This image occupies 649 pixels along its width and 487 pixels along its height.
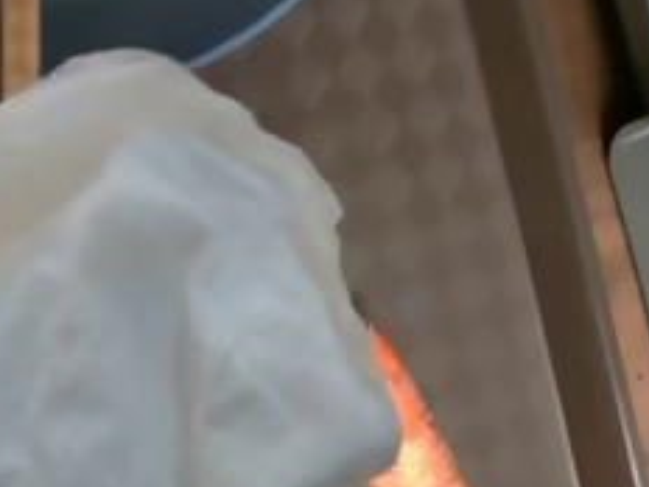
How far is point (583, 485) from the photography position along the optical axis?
0.291 metres

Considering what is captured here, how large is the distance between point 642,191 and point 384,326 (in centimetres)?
9.2

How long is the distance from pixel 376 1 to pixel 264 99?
0.047m

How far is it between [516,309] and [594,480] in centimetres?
5.8

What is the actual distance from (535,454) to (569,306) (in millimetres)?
46

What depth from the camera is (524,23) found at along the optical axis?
0.935ft

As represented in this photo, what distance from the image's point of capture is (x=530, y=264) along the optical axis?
0.288m

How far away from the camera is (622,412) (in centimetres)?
28.3

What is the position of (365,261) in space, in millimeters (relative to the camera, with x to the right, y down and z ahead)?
(11, 5, 268)

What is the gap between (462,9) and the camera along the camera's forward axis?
284 millimetres

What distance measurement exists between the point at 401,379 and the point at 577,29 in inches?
5.20

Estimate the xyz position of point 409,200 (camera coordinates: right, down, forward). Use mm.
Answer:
(24, -13, 274)

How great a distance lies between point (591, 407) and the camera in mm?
288

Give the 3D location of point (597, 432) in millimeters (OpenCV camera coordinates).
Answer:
(81, 57, 289)

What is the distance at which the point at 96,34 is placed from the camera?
22.4cm

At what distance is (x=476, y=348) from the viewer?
280 millimetres

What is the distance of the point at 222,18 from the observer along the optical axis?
8.41 inches
